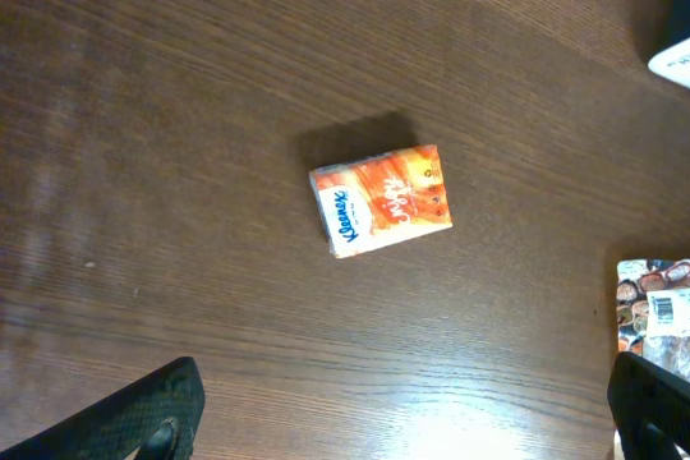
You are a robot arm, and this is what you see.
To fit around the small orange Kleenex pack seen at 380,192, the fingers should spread 0.051 m.
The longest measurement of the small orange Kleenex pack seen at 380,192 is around 0.074 m.
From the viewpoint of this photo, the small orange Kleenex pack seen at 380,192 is 0.240 m away.
